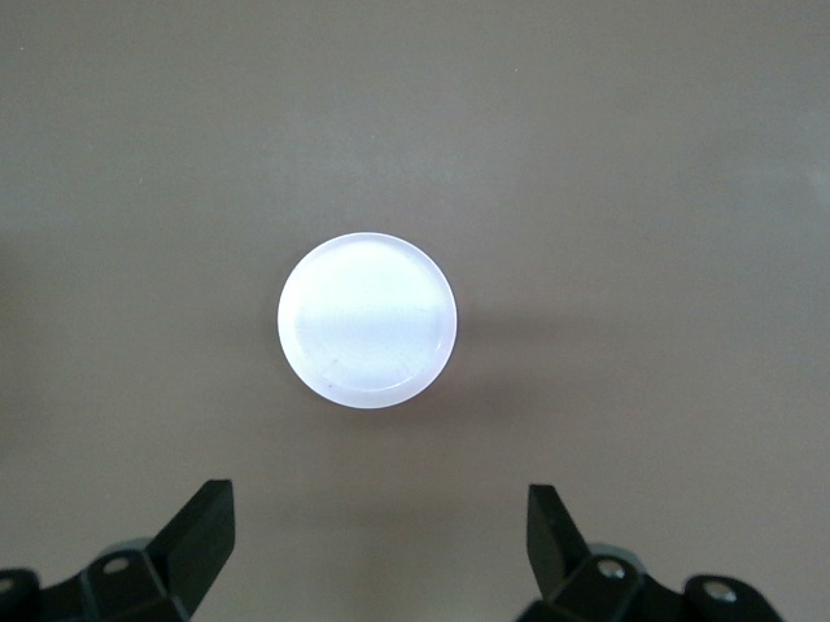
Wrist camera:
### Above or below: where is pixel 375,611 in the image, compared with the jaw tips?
Below.

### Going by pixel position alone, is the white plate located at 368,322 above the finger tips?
Yes.

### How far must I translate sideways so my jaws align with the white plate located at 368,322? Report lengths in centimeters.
3.8cm left.

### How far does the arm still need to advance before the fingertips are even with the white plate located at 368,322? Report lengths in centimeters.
37.2cm.

